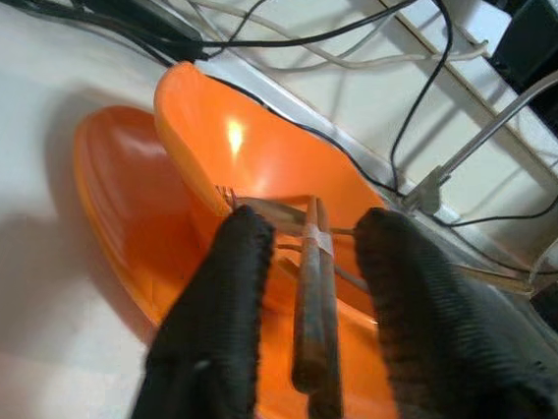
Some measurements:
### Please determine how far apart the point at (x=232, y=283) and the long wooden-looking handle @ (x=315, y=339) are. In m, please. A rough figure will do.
0.03 m.

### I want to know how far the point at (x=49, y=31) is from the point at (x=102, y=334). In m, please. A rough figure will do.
0.27 m.

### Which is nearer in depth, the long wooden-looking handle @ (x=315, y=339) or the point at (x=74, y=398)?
The long wooden-looking handle @ (x=315, y=339).

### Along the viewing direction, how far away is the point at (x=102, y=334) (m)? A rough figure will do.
0.15 m.

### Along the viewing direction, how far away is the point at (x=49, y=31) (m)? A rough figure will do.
0.30 m.

